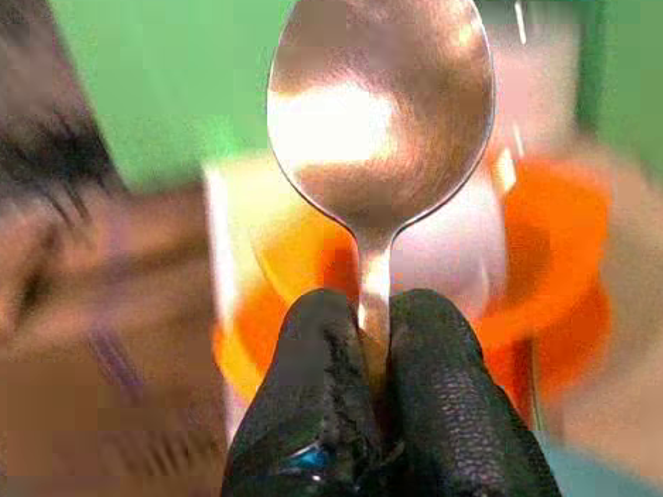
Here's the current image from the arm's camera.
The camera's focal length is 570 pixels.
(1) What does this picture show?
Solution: A shiny metal spoon is held upright by its handle between two dark gripper fingers, in front of a blurry background with orange objects and a green surface.
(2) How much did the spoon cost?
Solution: The photo can't show what the spoon cost.
(3) Could you estimate how much farther the surface at x=153, y=78 is from the camera than the surface at x=577, y=36? Round it. Answer in a sentence.
Solution: The surface at x=153, y=78 is 9 cm farther back.
(4) Work out whether the surface at x=429, y=458 or the metal spoon @ x=380, y=88 is the more distant one. Tell me briefly.
Solution: Probably the metal spoon @ x=380, y=88.
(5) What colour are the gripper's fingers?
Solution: Black
